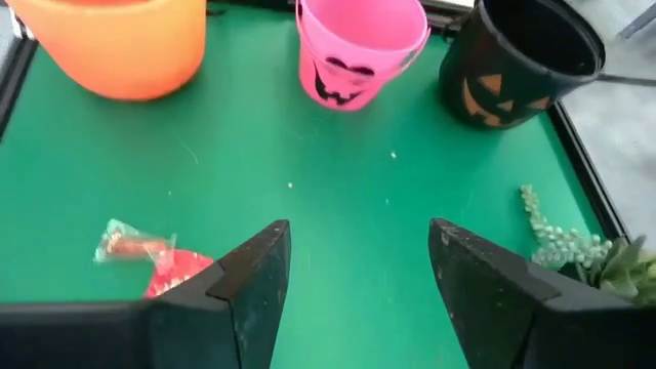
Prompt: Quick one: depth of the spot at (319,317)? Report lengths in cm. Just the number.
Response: 31.9

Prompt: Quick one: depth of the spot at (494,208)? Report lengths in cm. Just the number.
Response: 43.0

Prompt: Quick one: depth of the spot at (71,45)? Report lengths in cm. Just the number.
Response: 27.7

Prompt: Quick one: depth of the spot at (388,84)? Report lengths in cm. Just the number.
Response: 48.5

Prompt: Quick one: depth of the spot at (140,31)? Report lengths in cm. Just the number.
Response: 27.7

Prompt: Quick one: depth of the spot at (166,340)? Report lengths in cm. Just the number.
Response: 3.9

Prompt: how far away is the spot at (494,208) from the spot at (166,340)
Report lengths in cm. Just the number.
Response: 45.8

